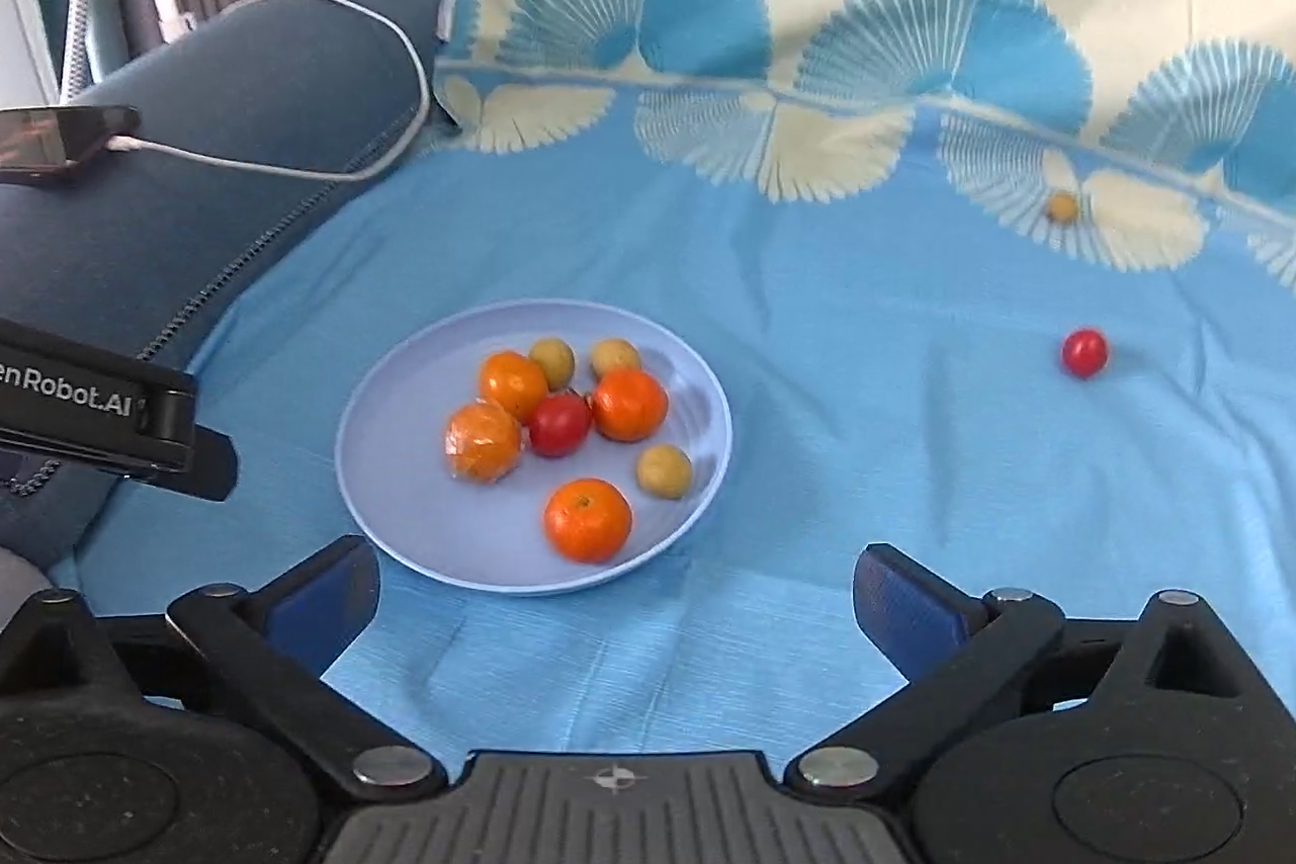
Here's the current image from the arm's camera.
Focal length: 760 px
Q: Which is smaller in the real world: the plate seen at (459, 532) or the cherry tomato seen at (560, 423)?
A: The cherry tomato
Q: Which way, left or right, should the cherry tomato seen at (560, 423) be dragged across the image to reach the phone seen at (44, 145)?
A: Left
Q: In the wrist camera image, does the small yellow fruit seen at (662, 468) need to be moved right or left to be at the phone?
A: Left
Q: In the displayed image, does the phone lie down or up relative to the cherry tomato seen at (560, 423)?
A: Up
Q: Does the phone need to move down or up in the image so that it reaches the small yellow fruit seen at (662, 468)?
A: Down
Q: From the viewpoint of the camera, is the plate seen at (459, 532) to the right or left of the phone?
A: Right
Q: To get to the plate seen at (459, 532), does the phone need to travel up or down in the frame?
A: Down
